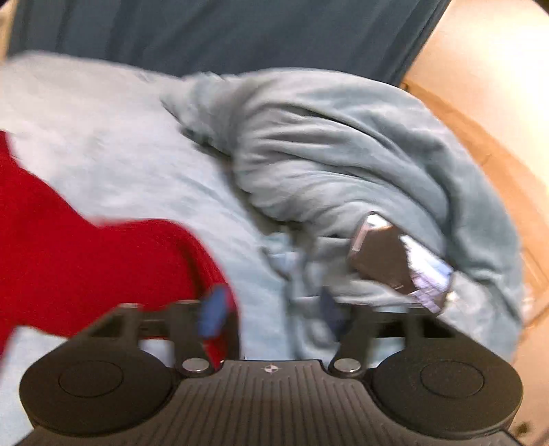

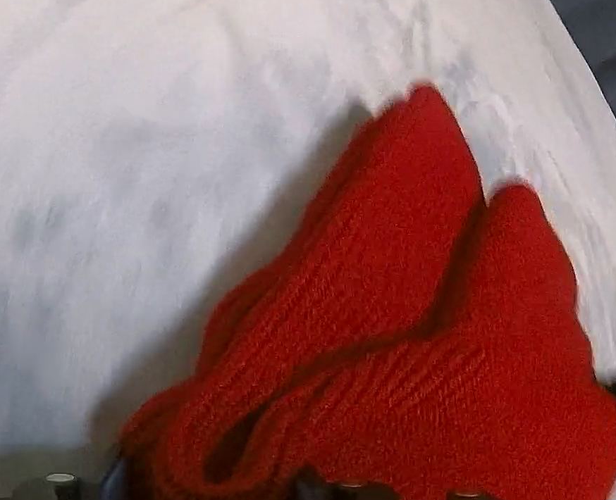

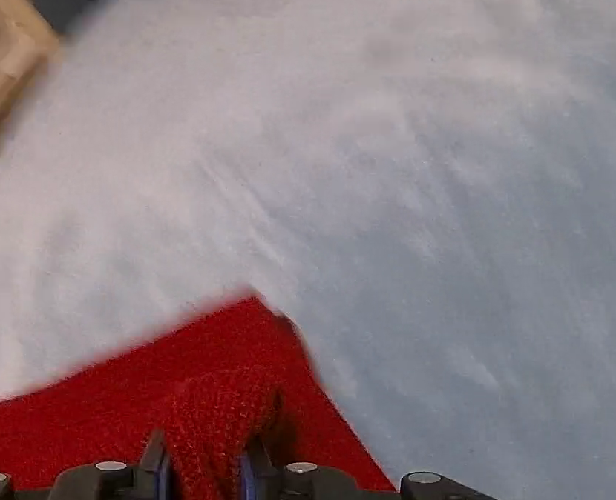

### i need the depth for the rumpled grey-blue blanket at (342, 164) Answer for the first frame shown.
37.2 cm

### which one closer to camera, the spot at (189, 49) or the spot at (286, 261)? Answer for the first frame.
The spot at (286, 261)

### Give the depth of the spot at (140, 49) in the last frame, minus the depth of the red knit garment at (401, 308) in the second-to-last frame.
46.0 cm

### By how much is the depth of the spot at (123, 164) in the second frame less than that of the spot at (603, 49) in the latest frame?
12.3 cm

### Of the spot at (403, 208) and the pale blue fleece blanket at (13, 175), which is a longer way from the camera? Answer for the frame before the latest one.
The spot at (403, 208)

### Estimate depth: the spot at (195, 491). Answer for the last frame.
10.5 cm

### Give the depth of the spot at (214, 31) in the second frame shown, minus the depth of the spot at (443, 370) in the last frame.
4.1 cm

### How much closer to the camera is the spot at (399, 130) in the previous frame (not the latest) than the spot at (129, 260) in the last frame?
9.3 cm

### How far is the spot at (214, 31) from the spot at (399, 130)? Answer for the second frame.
10.5 cm

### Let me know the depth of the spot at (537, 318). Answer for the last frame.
21.0 cm

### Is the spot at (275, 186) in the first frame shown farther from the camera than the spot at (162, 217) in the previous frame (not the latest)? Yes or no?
Yes

